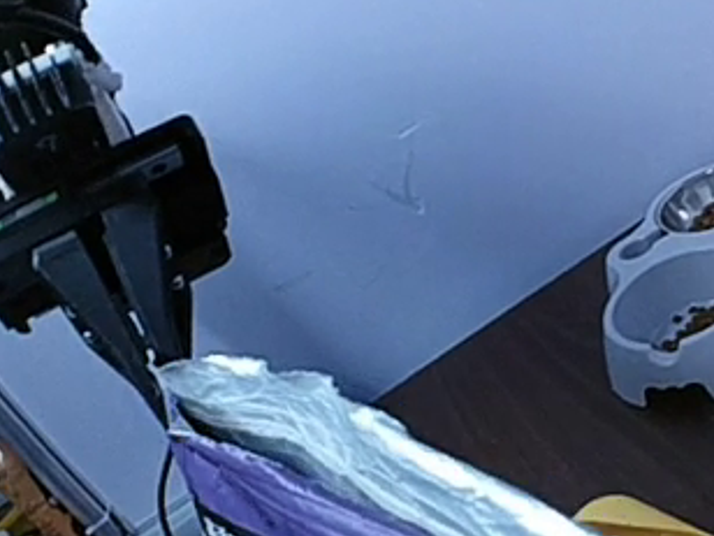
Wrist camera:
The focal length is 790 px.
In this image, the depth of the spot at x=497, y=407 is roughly 70 centimetres.
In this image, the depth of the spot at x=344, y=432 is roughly 18 centimetres.
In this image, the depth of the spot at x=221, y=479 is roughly 23 centimetres.
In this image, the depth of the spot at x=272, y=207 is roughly 81 centimetres.
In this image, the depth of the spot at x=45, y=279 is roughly 26 centimetres.
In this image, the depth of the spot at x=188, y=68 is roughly 76 centimetres.
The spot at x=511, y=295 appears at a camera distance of 88 centimetres.
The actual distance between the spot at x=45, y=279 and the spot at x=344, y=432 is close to 14 centimetres.
